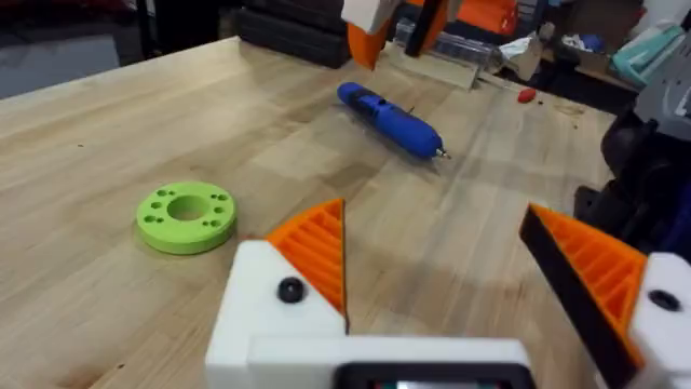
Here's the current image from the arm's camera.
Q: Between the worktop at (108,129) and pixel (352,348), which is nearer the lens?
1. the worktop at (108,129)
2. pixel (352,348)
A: 2
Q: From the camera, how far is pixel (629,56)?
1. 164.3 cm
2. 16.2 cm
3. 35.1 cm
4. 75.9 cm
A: 1
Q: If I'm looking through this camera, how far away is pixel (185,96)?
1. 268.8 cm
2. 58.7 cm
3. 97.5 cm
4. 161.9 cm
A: 2
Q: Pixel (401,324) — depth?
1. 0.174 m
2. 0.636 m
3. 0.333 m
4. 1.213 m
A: 3
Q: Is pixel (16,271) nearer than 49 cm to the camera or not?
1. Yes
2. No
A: 1
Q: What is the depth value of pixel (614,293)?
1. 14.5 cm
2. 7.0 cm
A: 1
